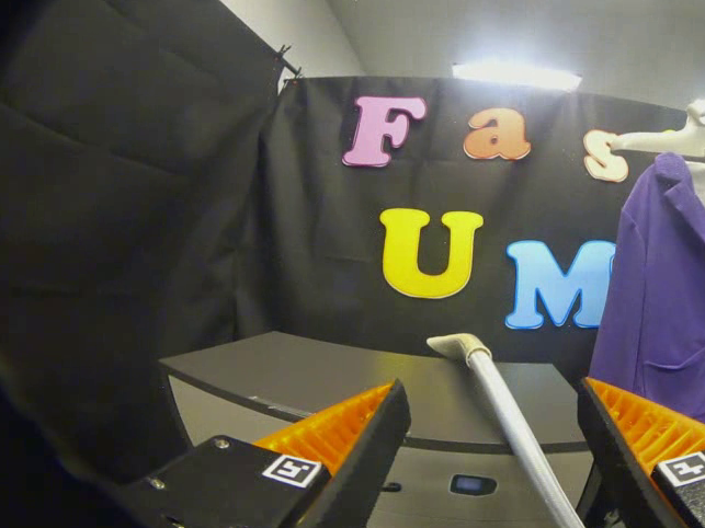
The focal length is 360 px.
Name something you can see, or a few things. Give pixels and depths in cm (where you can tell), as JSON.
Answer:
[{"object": "white hanger", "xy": [700, 142]}, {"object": "small dark panel", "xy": [472, 483], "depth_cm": 28.8}]

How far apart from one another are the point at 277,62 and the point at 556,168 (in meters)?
1.131

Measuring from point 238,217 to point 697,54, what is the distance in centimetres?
316.8

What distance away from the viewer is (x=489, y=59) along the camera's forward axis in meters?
2.270

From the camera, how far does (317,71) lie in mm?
1771

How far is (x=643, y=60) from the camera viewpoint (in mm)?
1623

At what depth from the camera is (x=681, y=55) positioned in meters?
1.349

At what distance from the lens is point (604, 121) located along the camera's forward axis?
954 mm

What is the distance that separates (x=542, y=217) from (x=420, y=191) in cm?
39.3

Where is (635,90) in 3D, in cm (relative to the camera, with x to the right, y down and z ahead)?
(232.3, -178.6, 205.1)

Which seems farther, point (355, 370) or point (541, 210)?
point (541, 210)

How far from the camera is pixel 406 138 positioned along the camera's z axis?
111.1cm

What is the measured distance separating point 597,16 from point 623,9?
20.3 centimetres

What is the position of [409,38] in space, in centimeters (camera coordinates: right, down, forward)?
(25.2, -186.8, 214.1)

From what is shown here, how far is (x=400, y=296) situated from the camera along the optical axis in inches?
41.14

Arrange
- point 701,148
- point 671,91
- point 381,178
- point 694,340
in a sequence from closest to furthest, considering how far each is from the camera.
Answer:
point 694,340 < point 701,148 < point 381,178 < point 671,91

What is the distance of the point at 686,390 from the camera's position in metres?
0.328

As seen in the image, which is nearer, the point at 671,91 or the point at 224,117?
the point at 224,117
